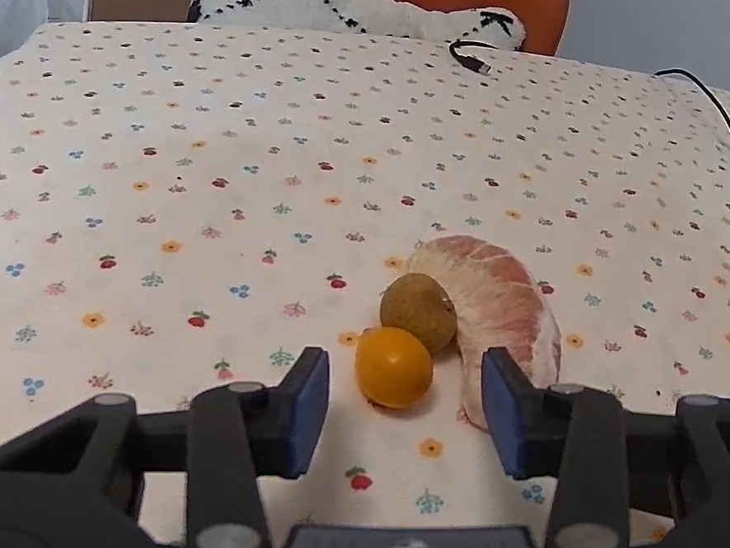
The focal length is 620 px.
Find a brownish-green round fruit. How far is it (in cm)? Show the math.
Position in the image: (418, 311)
Endpoints: (386, 289), (457, 331)
Size in the image = sqrt((457 - 386)^2 + (331 - 289)^2) = 82 px
Actual size: about 2.8 cm
Distance from the camera = focal length * actual size / size in the image = 620 * 2.8 / 82 = 21.2 cm
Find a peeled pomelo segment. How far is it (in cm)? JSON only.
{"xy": [503, 317], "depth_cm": 21.3}
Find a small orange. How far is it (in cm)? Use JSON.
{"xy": [393, 368], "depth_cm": 18.2}
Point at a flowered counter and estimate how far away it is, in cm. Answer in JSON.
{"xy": [219, 161], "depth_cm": 29.0}
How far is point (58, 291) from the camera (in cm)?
19.5
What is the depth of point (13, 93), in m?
0.31
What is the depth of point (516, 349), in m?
0.20
